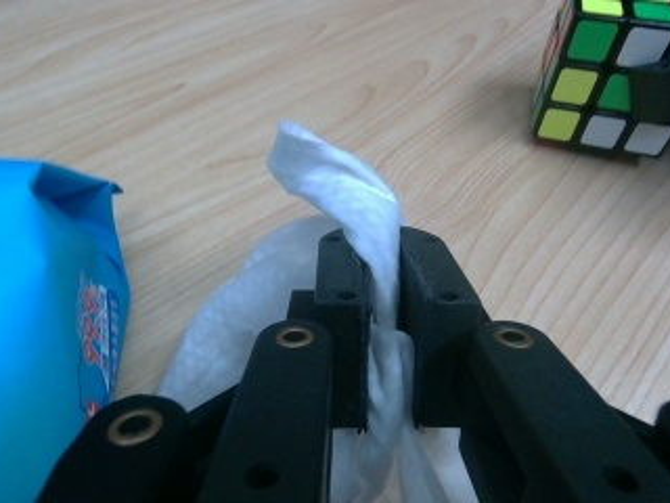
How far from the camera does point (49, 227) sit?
97mm

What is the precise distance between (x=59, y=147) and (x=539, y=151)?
0.704ft

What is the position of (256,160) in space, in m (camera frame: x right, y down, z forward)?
(-0.034, -0.039, 0.195)

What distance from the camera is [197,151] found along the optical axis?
0.196 metres

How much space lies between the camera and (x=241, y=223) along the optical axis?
0.174m

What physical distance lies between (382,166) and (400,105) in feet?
0.154

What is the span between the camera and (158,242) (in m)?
0.165

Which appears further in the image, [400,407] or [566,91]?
[566,91]

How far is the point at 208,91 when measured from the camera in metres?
0.222

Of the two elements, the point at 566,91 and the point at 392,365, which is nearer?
the point at 392,365

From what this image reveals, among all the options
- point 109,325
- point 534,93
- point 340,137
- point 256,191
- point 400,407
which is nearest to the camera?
point 400,407

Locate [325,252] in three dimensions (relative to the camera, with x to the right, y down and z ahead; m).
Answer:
(-0.002, 0.000, 0.096)

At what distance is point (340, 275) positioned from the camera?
8.6cm

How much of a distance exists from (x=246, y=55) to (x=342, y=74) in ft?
0.175

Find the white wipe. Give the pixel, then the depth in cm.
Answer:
(352, 221), 9.8 cm

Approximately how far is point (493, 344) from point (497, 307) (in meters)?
0.097

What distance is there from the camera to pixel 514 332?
72mm

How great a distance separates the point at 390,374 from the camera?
0.084 m
